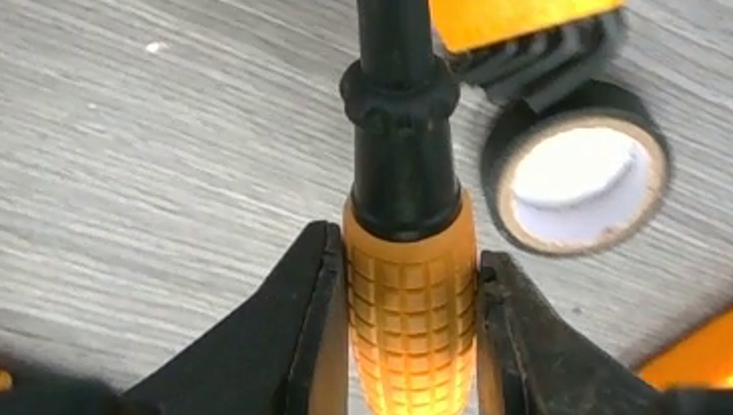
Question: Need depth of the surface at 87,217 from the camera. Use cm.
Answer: The depth is 19.4cm.

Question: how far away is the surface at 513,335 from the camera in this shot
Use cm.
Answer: It's roughly 10.1cm from the lens.

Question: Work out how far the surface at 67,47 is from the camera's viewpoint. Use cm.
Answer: I'd say 16.7cm.

